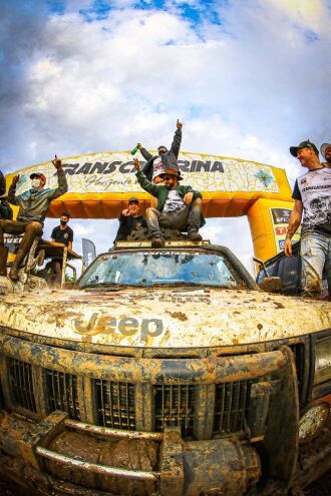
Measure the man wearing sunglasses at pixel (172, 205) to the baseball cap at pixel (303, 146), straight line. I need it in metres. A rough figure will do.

1.71

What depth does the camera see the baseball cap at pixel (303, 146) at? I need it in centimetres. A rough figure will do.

365

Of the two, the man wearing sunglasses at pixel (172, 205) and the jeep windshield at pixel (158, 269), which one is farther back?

man wearing sunglasses

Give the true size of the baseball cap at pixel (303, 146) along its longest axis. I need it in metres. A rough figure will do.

0.26

